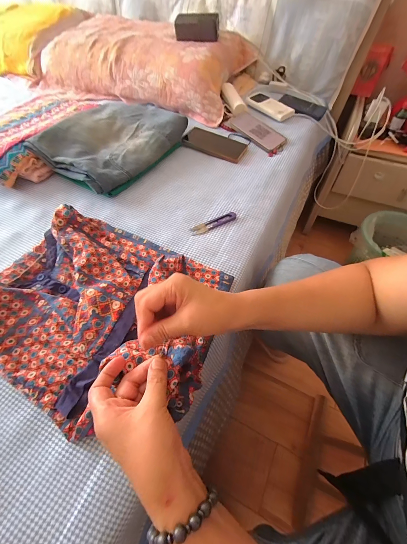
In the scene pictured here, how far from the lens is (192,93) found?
0.664 m

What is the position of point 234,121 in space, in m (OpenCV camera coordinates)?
(0.087, -0.429, 0.667)

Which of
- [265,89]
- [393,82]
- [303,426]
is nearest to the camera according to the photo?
[303,426]

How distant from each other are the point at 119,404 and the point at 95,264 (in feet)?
0.758

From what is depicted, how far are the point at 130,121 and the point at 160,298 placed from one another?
555 mm

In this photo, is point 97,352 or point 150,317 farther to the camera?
point 97,352

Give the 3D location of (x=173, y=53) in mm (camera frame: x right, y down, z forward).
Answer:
(-87, -637, 684)

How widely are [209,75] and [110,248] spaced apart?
0.605 metres

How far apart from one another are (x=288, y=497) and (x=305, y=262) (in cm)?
65.3

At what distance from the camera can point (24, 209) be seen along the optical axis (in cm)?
49.9

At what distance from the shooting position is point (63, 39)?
30.64 inches

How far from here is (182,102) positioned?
0.687 metres

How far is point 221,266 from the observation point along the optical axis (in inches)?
17.22

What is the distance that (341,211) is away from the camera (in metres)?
0.961

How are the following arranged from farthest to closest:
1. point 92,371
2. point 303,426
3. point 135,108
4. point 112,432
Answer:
point 303,426 → point 135,108 → point 92,371 → point 112,432

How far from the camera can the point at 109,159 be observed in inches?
20.58

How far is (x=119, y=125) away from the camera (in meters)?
0.586

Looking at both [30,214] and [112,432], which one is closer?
[112,432]

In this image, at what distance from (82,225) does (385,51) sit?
118.5 cm

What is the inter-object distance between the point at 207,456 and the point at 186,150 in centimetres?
72.4

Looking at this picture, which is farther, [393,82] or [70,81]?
[393,82]

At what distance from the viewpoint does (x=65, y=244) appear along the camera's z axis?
0.404 metres

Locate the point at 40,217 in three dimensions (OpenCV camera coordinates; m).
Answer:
(-0.341, -0.115, 0.490)
